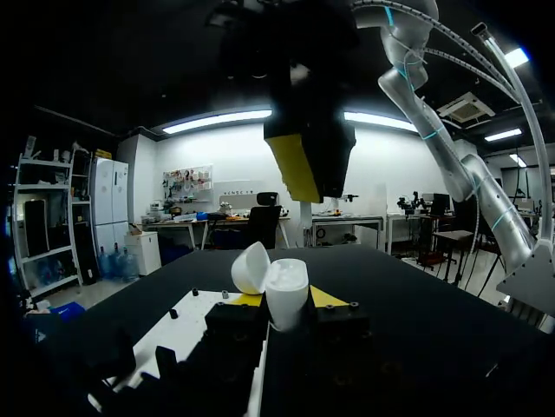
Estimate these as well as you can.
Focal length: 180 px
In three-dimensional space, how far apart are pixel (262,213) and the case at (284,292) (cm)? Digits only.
197.7
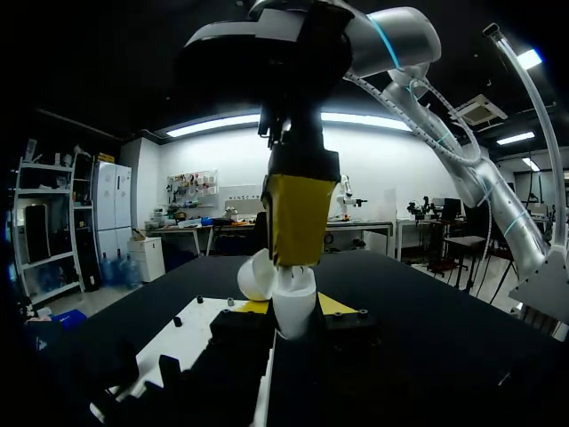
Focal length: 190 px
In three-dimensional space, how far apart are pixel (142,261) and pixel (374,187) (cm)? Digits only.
387.1
